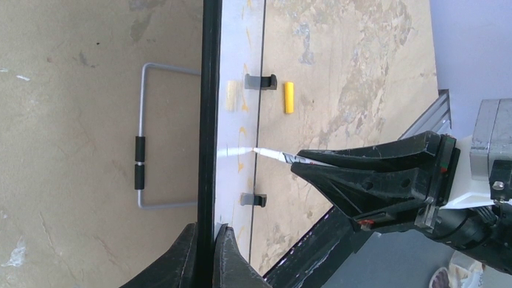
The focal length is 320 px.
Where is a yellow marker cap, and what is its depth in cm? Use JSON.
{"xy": [288, 86], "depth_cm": 42.8}
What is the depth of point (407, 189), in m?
0.235
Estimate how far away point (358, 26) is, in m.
0.499
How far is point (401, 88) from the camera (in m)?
0.602
